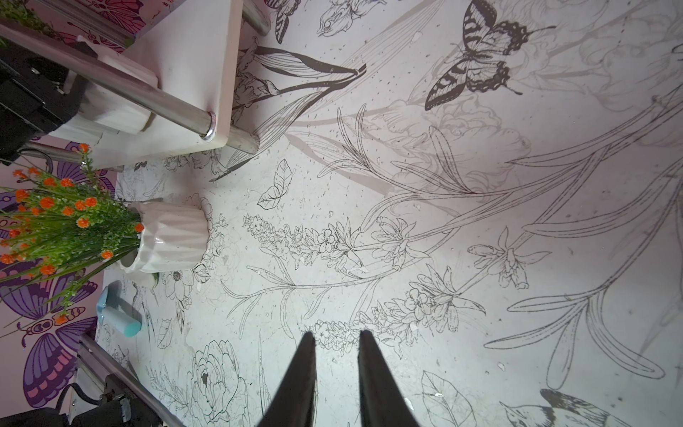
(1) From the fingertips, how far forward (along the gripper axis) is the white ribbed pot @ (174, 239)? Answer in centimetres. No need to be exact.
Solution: 20
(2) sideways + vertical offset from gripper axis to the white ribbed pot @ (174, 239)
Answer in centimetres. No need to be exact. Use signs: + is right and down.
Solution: -21, 9
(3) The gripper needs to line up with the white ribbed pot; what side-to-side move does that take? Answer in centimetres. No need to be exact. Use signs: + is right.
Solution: -21
